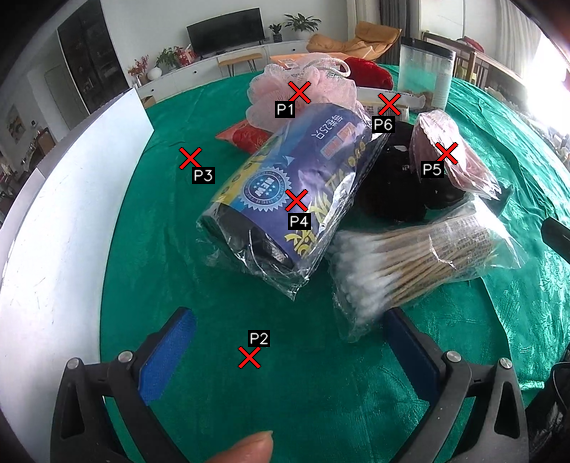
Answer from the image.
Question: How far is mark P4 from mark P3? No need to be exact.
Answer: Approx. 0.18 m.

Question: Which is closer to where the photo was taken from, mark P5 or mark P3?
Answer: Mark P5.

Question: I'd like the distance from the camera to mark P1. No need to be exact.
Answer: Approx. 0.14 m.

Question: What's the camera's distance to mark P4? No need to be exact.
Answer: Approx. 0.09 m.

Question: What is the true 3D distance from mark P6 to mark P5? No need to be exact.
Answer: Approx. 0.13 m.

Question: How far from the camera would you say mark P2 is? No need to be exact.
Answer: Approx. 0.10 m.

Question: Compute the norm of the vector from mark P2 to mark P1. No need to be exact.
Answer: Approx. 0.17 m.

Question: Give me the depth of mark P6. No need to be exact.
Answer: Approx. 0.17 m.

